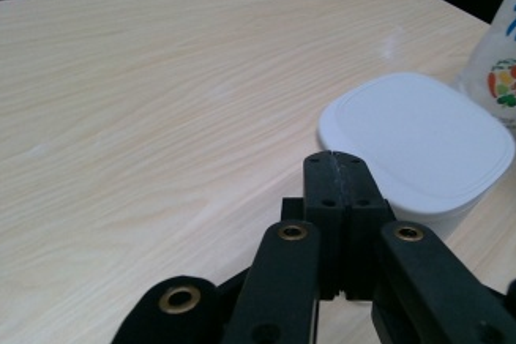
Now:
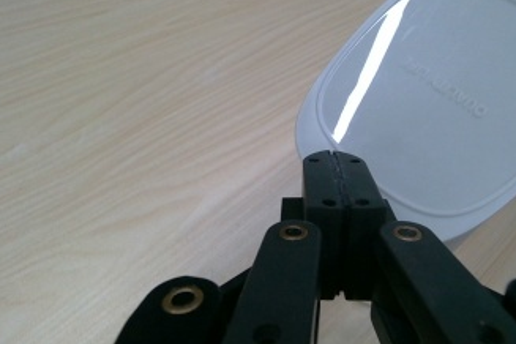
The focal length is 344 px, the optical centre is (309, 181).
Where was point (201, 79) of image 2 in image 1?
[210, 96]
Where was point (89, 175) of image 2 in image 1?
[103, 176]
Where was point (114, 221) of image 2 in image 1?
[125, 218]
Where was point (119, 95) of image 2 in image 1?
[133, 105]
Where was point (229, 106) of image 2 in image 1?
[235, 121]
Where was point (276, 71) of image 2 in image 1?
[279, 92]
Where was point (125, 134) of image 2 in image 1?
[138, 141]
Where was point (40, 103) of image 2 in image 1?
[59, 109]
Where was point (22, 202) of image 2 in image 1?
[39, 197]
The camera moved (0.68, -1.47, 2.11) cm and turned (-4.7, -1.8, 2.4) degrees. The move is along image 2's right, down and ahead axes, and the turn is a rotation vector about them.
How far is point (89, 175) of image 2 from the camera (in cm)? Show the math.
In image 1: (103, 176)
Lens distortion: small
With the camera's turn undone = (103, 176) rotated by (4.7, 1.8, -2.4) degrees = (116, 156)
Disparity in x = 116 − 89 = 27 px
Pixels from centre = 116 − 309 = -193 px
Depth = (focal length × move right − pixels from centre × move ahead) ÷ disparity = (344 × 0.68 − (-193) × 2.11) ÷ 27 = (233.92 − (-407.23)) ÷ 27 = 641.15 ÷ 27 = 23.7 cm
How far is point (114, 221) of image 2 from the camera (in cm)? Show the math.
In image 1: (125, 218)
Lens distortion: small
With the camera's turn undone = (125, 218) rotated by (4.7, 1.8, -2.4) degrees = (141, 197)
Disparity in x = 141 − 114 = 27 px
Pixels from centre = 141 − 309 = -168 px
Depth = (focal length × move right − pixels from centre × move ahead) ÷ disparity = (344 × 0.68 − (-168) × 2.11) ÷ 27 = (233.92 − (-354.48)) ÷ 27 = 588.4 ÷ 27 = 21.8 cm
